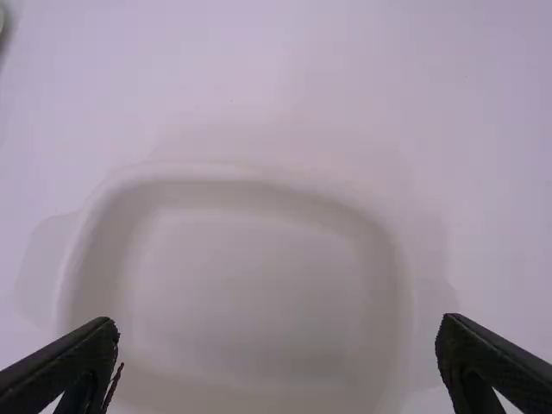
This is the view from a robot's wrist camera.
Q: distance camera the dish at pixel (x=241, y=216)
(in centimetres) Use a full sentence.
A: Along the camera's viewing axis, the dish at pixel (x=241, y=216) is 23 centimetres out.
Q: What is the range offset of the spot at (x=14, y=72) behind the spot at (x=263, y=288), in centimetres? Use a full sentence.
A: The spot at (x=14, y=72) sits deeper in the scene than the spot at (x=263, y=288), by 4 centimetres.
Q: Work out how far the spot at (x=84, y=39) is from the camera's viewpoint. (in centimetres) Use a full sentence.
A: From where the picture was taken, the spot at (x=84, y=39) is about 26 centimetres away.
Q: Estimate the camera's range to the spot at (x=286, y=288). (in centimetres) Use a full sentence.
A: The distance between the camera and the spot at (x=286, y=288) comes out to 22 centimetres.
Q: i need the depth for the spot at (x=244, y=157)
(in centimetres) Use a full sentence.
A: The spot at (x=244, y=157) is at a depth of 24 centimetres.
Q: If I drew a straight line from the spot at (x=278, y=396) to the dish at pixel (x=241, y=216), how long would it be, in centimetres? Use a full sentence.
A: Measured in 3D, the distance from the spot at (x=278, y=396) to the dish at pixel (x=241, y=216) is 11 centimetres.
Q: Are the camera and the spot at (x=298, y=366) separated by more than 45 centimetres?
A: No
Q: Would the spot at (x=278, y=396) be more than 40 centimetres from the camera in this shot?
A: No
